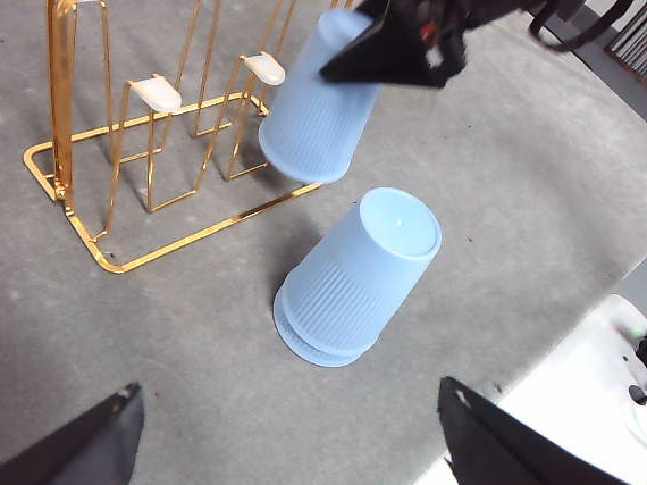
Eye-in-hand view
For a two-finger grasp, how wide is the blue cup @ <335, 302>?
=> 6.9 cm.
